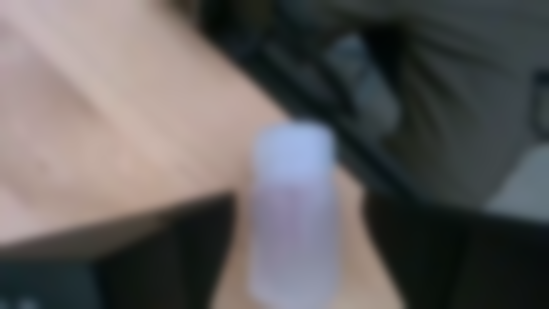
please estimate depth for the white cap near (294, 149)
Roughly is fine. approximately 9 cm
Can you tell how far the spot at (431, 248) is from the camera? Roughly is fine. approximately 7 cm
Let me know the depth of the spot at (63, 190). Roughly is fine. approximately 11 cm
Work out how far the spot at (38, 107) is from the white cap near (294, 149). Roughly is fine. approximately 10 cm
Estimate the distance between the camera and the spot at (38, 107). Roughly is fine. approximately 11 cm
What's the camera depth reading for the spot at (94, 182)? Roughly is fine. approximately 11 cm
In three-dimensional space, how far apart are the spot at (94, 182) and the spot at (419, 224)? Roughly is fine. approximately 11 cm
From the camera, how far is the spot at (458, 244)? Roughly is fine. approximately 6 cm
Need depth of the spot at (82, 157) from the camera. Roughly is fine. approximately 11 cm
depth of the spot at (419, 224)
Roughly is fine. approximately 7 cm
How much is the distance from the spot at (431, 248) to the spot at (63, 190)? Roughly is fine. approximately 13 cm
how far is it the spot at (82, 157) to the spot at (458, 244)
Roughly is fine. approximately 13 cm
